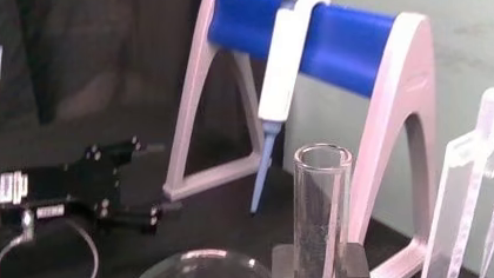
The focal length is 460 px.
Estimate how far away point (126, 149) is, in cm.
46.8
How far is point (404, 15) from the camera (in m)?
0.365
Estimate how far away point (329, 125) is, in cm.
101.1
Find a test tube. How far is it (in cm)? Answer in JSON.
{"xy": [315, 239], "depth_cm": 13.6}
